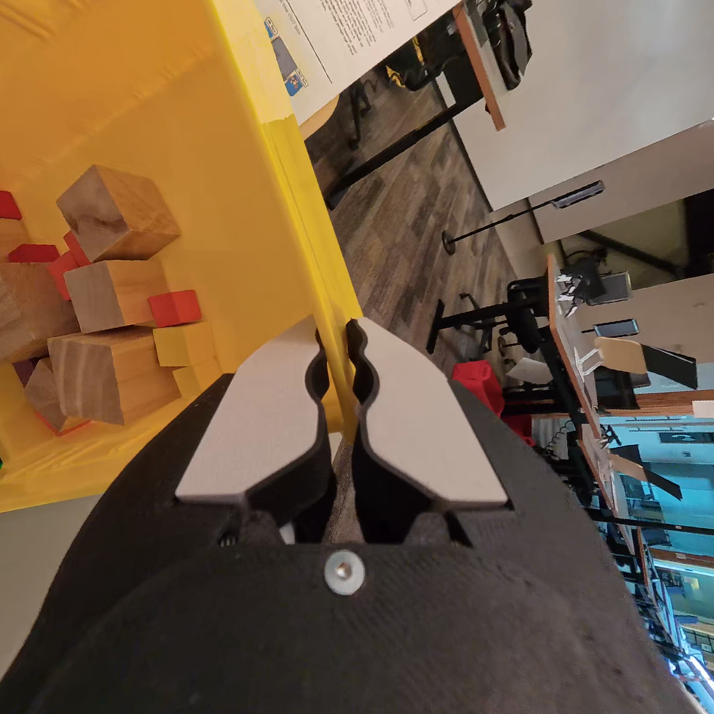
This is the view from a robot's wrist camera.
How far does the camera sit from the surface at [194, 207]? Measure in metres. 0.191 metres
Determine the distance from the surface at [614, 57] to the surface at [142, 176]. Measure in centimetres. 468.9 centimetres
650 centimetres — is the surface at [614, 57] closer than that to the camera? Yes
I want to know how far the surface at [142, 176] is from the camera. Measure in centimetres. 18.6 centimetres
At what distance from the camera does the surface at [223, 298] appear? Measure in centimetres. 20.3 centimetres
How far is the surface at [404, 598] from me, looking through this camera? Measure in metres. 0.049 metres
